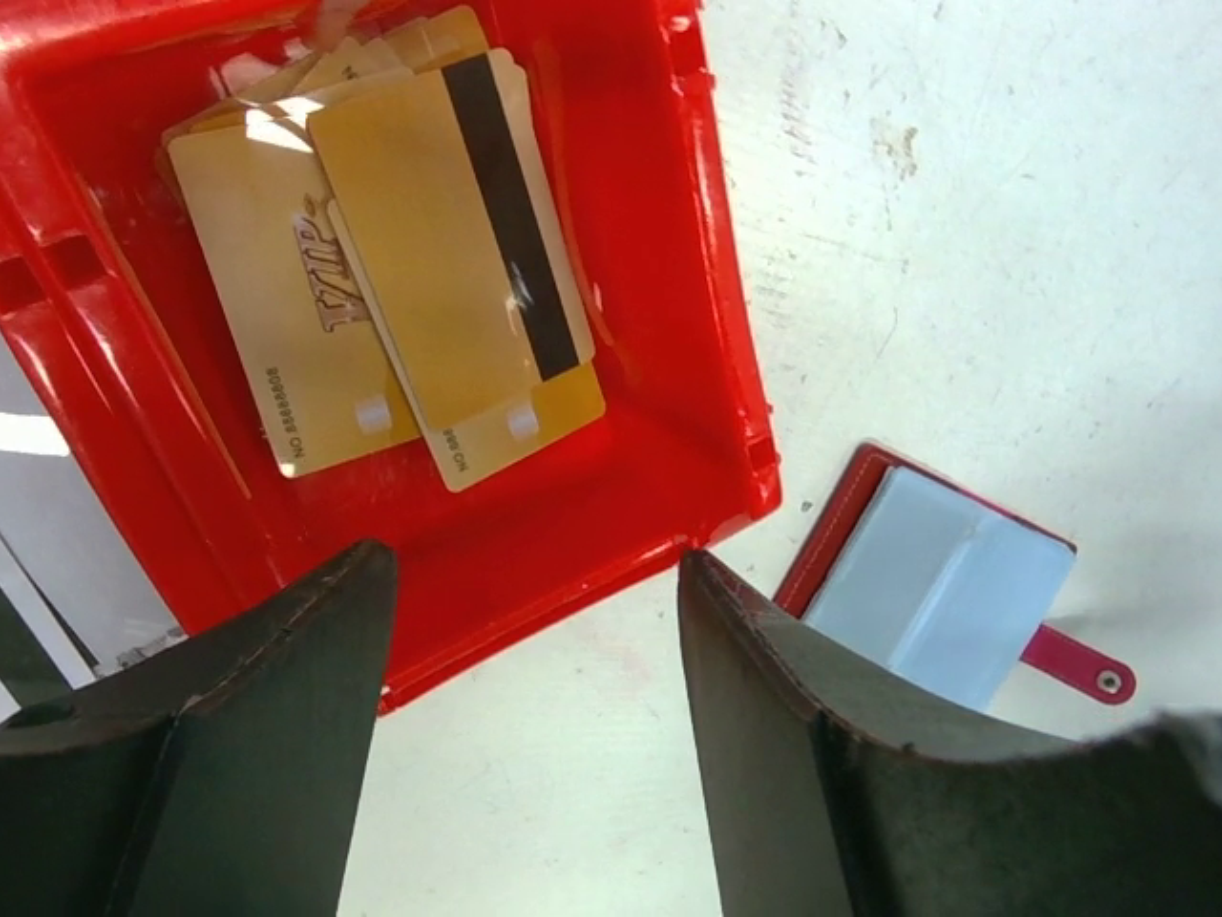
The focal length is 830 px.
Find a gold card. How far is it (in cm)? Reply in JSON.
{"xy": [438, 186], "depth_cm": 20.5}
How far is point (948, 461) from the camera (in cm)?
33.6
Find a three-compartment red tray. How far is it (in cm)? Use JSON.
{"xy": [10, 115], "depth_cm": 11.6}
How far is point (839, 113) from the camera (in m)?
0.258
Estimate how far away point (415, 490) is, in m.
0.243
